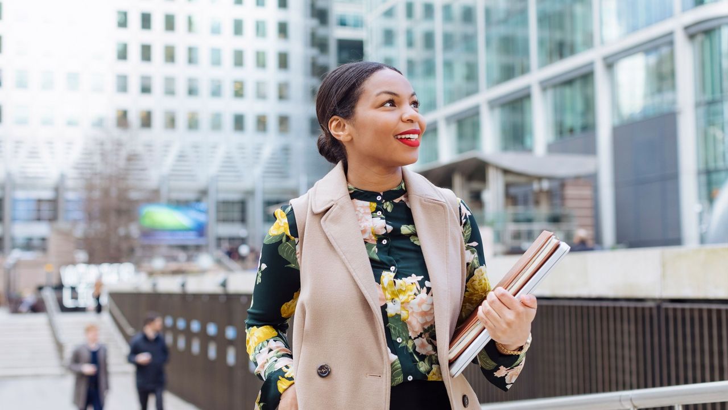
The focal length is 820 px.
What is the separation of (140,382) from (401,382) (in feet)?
37.9

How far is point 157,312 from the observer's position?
20625 millimetres

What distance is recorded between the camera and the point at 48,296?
88.9ft

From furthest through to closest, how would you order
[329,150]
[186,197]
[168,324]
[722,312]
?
[186,197] → [168,324] → [722,312] → [329,150]

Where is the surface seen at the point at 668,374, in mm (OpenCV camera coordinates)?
(1891, 1051, 5070)

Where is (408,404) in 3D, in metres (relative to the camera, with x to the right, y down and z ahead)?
(0.10, 0.46, 1.88)

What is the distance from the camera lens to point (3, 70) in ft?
179

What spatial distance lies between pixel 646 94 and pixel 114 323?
21.4 m

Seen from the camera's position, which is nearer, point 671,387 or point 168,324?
point 671,387

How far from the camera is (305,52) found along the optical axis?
44781 mm

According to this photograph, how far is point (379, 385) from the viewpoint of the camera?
184 cm

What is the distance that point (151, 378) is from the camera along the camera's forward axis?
12.7 metres

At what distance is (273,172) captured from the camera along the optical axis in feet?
188

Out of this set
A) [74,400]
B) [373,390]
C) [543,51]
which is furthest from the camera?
[543,51]

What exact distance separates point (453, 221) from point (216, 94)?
193 ft

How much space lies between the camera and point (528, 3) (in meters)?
35.8

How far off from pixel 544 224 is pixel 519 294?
2500 cm

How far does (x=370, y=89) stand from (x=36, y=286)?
49.7m

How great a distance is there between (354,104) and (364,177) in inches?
7.4

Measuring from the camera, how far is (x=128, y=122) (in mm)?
48250

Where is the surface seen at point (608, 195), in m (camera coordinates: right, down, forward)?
(9.47, -0.36, 31.67)

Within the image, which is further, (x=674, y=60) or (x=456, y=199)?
(x=674, y=60)

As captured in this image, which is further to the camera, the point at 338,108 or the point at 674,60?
the point at 674,60
